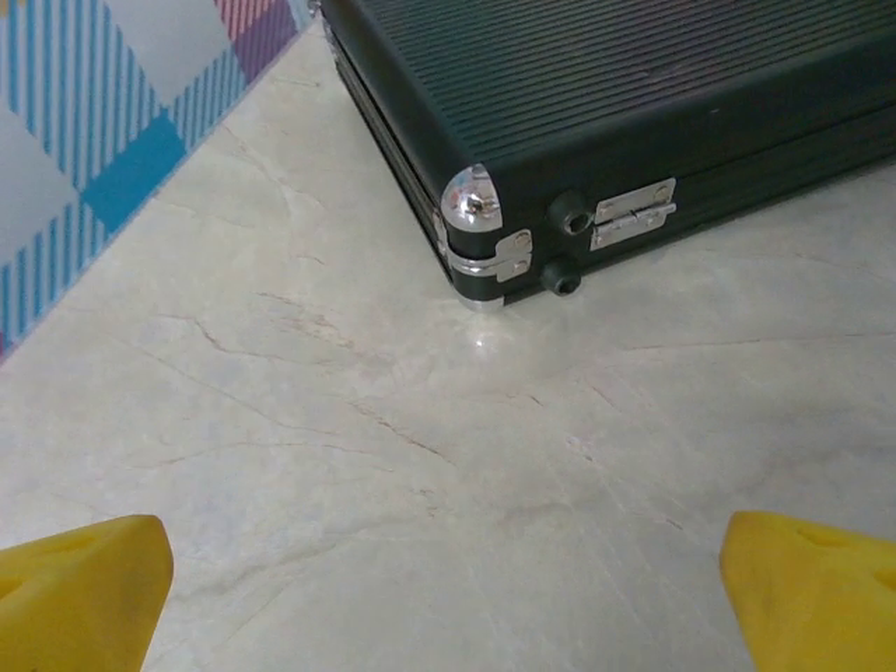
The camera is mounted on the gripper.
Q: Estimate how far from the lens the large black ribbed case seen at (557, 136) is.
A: 0.182 m
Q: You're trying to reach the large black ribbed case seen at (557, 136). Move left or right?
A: right
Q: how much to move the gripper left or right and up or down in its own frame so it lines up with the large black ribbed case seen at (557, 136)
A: 0.039 m right, then 0.053 m up
